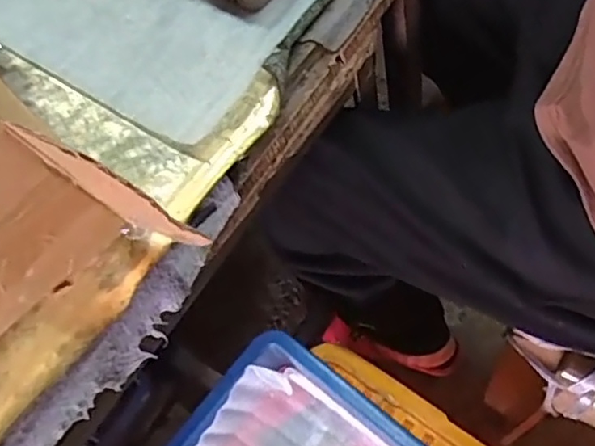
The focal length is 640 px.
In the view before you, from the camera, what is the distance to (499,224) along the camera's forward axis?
16.02 inches

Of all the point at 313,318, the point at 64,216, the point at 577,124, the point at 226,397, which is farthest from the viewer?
the point at 313,318

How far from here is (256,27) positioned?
44.3 centimetres

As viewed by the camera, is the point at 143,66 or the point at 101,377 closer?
the point at 101,377

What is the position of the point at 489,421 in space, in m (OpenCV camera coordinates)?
(0.241, 0.247, 0.805)

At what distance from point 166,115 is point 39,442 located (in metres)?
0.201

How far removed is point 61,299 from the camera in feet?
1.287

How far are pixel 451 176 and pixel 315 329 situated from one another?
0.404m

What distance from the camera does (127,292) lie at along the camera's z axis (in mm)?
383

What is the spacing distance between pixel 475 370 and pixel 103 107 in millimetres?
580

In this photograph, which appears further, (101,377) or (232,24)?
(232,24)

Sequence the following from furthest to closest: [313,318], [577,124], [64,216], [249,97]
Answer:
[313,318], [249,97], [577,124], [64,216]

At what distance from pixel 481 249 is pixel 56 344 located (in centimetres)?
25.9

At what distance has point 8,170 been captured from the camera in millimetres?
293

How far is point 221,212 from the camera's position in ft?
1.359

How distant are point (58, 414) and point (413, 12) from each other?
0.390 metres

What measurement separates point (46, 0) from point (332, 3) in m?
0.215

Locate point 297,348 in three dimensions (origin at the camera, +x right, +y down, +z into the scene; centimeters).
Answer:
(0.1, 10.5, 55.5)

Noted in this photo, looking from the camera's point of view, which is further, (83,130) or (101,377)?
(83,130)

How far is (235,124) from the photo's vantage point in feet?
1.374

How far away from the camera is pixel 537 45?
45.6cm

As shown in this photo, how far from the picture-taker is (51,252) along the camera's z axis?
0.354 m

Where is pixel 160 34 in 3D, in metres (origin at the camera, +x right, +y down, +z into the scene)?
(-0.095, -0.133, 0.454)
